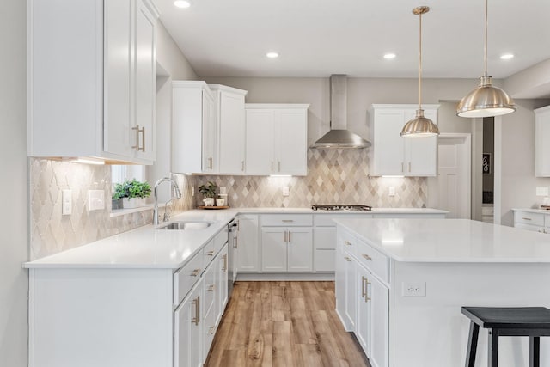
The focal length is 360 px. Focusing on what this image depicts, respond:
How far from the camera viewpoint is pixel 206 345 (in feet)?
7.72

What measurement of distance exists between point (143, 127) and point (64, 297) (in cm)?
99

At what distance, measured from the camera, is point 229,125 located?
4.65m

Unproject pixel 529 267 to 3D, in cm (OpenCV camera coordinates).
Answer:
(131, 43, 184)

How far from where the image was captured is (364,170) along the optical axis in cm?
524

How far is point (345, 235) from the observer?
9.99 ft

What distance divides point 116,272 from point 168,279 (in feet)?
0.77

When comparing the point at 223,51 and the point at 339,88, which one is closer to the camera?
the point at 223,51

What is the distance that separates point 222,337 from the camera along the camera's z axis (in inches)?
114

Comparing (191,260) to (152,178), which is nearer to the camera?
(191,260)

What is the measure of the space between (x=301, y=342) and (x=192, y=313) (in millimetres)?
1217

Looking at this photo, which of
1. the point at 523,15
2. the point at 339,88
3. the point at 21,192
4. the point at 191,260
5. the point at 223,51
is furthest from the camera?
the point at 339,88

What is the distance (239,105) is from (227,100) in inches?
7.9

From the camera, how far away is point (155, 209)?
114 inches

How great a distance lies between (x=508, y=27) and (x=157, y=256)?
3872mm

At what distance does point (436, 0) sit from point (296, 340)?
118 inches

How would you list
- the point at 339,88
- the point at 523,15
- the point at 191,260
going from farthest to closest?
1. the point at 339,88
2. the point at 523,15
3. the point at 191,260

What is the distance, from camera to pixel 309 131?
17.1 feet

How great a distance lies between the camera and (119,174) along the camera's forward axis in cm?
320

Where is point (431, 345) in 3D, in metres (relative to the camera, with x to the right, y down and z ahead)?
(0.82, 0.85, 1.87)

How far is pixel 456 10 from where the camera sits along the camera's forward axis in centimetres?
317

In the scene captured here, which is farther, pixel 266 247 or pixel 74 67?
pixel 266 247

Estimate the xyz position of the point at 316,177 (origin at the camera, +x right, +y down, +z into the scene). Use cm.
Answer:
(61, -9, 523)
